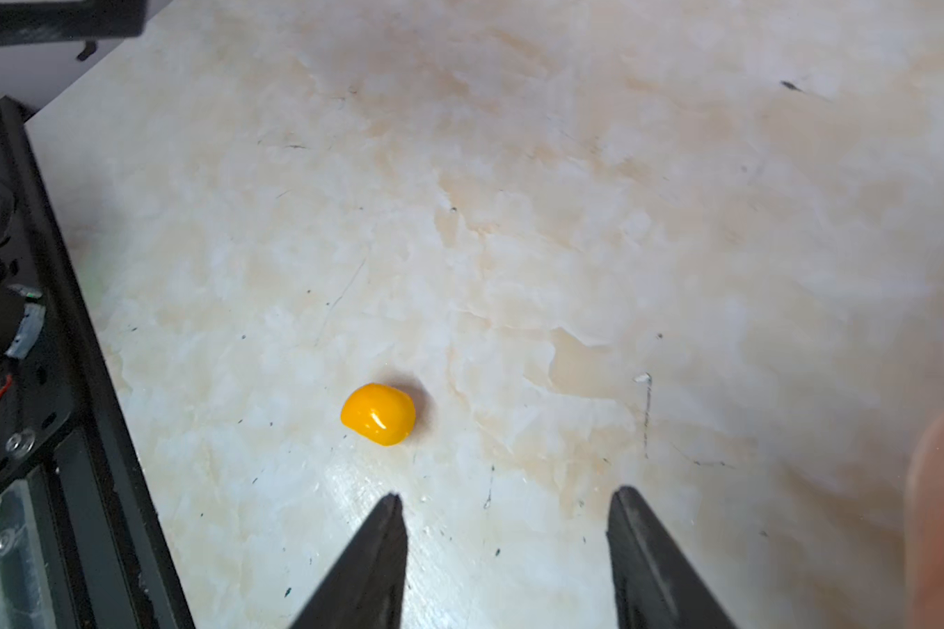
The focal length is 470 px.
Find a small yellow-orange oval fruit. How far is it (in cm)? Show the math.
Position in the image: (378, 410)
Opposite edges: (349, 397), (412, 428)
Size in pixels = sqrt((412 - 349)^2 + (428 - 397)^2) = 70 px
Real size ≈ 3.6 cm
Distance = focal length * real size / size in pixels = 470 * 3.6 / 70 = 24.2 cm
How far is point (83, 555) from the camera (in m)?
0.26
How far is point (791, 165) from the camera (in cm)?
25.3
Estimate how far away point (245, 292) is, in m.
0.31
